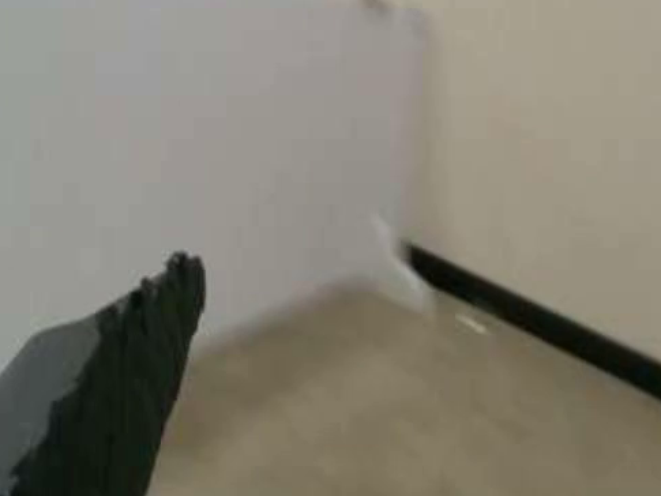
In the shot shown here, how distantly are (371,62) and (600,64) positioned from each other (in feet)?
1.321

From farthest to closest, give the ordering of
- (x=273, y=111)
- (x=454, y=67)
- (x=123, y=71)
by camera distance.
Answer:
(x=454, y=67), (x=273, y=111), (x=123, y=71)

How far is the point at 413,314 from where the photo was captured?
1269 millimetres

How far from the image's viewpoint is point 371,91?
1.233m

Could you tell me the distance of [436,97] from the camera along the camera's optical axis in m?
1.329

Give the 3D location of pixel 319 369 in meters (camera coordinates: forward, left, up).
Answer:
(1.064, 0.013, -0.145)

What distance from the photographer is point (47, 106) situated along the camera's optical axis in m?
0.780

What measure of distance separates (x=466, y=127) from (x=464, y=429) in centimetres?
50.6

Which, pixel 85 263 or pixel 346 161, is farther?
pixel 346 161

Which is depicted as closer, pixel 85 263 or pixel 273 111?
pixel 85 263

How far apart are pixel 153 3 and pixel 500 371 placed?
0.693 metres

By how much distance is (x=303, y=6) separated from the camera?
105.2cm

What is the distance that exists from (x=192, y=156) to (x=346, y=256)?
16.36 inches

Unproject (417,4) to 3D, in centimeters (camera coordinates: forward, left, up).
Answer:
(132.5, -17.8, 36.4)

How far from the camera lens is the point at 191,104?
3.042ft

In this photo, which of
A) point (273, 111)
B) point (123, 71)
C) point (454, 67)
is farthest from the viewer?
point (454, 67)

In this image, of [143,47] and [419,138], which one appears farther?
[419,138]

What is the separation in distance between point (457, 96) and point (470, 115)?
0.040m

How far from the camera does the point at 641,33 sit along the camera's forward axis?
3.406ft

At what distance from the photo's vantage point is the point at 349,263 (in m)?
1.299

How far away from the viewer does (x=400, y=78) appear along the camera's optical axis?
1.293m

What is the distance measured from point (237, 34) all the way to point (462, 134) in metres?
0.518

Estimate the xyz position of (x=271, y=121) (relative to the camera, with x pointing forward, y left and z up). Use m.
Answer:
(1.053, 0.085, 0.146)
